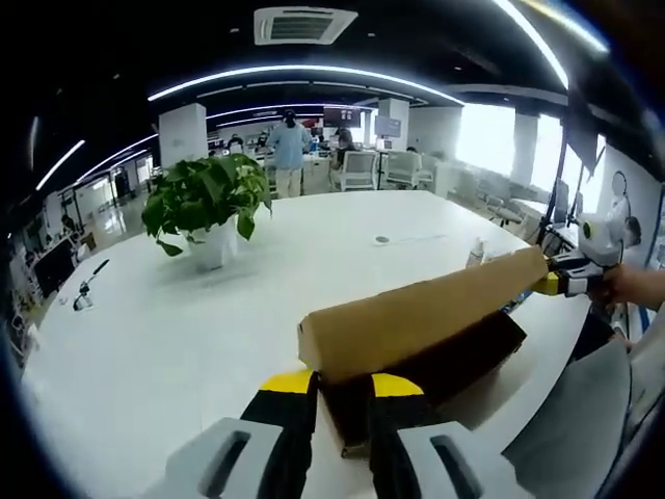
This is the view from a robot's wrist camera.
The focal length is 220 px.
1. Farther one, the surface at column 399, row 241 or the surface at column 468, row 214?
surface at column 468, row 214
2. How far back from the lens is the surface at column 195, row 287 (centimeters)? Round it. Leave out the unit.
45
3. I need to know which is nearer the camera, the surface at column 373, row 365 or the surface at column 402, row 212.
surface at column 373, row 365
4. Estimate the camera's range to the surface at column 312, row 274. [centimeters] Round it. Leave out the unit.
50
